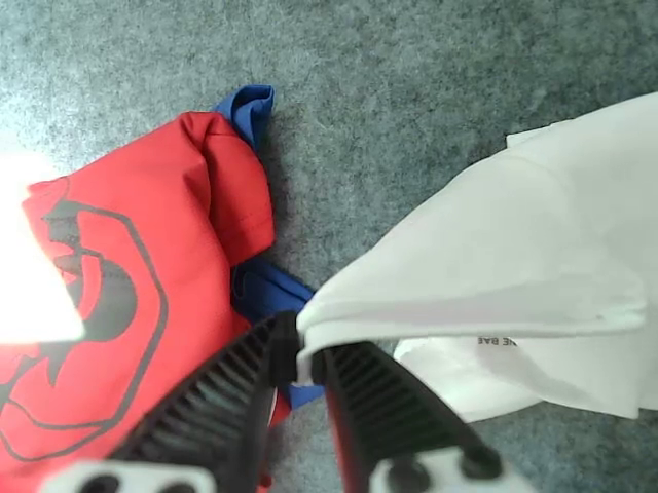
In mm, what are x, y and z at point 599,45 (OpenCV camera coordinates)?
(119, -88, 202)

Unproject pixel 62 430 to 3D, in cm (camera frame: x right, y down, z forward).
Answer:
(-11.2, 7.8, 19.7)

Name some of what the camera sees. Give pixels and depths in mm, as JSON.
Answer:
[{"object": "red shirt", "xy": [114, 277], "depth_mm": 207}]

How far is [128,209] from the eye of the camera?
0.676 feet

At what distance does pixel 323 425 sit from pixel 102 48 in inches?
9.20

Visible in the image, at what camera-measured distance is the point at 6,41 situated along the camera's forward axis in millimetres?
268

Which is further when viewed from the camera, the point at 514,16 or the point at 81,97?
the point at 81,97

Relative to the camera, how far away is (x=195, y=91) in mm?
243

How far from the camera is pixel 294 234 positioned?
0.235 metres

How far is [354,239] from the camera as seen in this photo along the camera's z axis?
22.9 centimetres

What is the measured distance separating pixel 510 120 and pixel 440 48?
4.7 centimetres

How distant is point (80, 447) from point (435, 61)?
231 mm

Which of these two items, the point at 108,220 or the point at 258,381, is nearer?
the point at 258,381

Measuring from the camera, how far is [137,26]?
0.249 meters

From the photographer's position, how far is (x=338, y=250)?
231 mm

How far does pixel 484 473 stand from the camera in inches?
2.88

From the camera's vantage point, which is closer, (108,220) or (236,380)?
(236,380)

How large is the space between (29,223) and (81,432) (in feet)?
0.333
